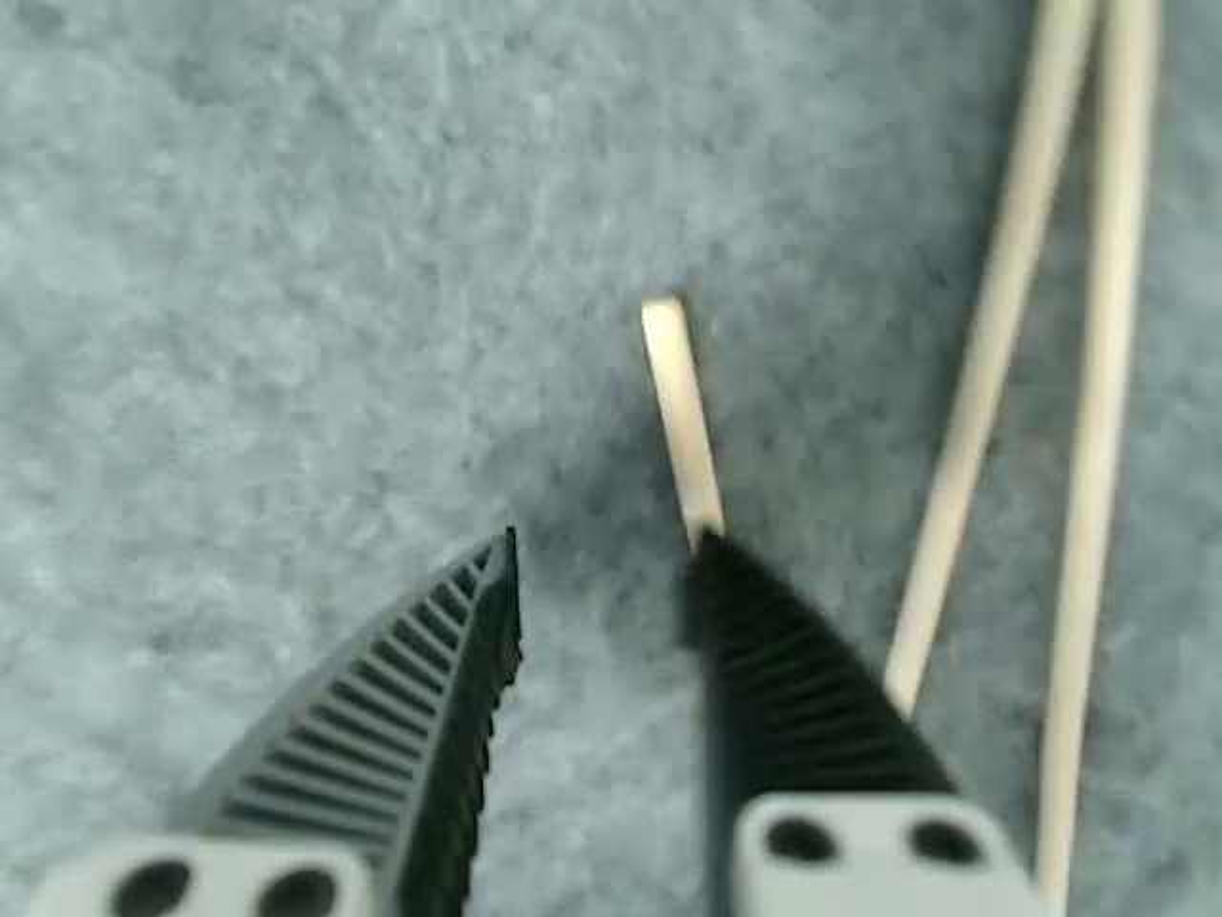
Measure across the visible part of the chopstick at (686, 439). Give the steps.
Physical size ~ 3.5 cm
Endpoints: (659, 299), (705, 532)
Apparent size = sqrt((705 - 659)**2 + (532 - 299)**2) = 237 px
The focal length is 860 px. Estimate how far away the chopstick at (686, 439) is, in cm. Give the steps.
Distance from the camera = focal length * physical size / apparent size = 860 * 3.5 / 237 = 12.7 cm
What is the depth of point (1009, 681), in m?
0.150
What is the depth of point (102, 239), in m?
0.113
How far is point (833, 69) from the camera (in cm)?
11.5
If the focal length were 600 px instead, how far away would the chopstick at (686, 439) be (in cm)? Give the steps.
Distance from the camera = focal length * physical size / apparent size = 600 * 3.5 / 237 = 8.9 cm
